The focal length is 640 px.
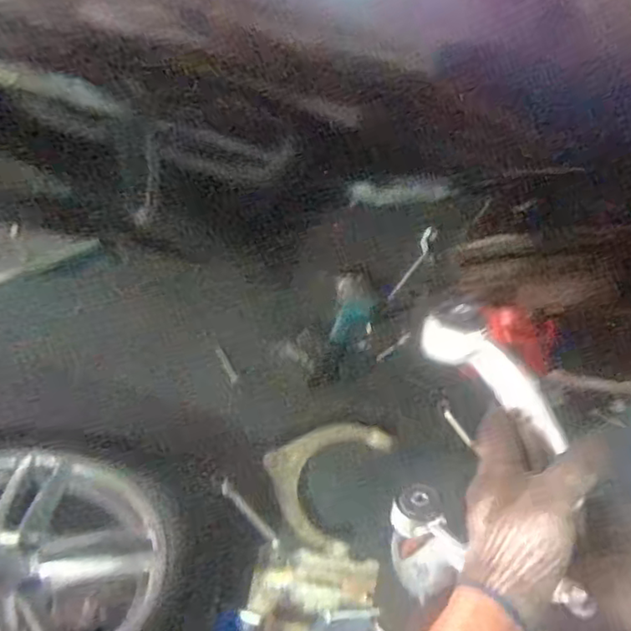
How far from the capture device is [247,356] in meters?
1.467

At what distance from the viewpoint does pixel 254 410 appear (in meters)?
1.477

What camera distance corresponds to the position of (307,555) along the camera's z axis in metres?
1.414

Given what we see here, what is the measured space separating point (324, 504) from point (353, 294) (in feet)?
1.562

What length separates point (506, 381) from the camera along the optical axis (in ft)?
1.635

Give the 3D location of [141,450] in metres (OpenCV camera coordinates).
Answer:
(-0.355, 0.281, 1.362)

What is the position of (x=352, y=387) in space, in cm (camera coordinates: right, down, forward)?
(8.5, 16.2, 143.0)

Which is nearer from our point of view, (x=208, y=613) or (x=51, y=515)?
(x=51, y=515)

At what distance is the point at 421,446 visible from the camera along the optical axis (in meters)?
1.420

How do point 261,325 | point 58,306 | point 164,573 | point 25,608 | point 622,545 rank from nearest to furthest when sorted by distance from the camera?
point 622,545 < point 25,608 < point 164,573 < point 58,306 < point 261,325

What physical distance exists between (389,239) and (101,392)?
703mm

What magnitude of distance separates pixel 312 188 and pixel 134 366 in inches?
21.38

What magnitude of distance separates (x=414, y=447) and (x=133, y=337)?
0.654 meters

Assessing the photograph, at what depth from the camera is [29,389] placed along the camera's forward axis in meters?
1.247

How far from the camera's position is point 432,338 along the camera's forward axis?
0.544 m

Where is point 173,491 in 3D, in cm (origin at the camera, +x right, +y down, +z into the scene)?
(-29.3, 36.9, 136.4)

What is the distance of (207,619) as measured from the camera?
136.9 centimetres

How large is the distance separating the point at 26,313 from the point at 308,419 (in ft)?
1.945

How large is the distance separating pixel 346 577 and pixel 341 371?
46.2 cm

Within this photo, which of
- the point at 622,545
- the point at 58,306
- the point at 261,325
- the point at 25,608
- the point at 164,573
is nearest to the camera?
the point at 622,545

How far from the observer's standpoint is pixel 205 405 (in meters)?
1.444

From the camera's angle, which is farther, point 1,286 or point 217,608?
point 217,608

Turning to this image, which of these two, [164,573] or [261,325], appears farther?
[261,325]
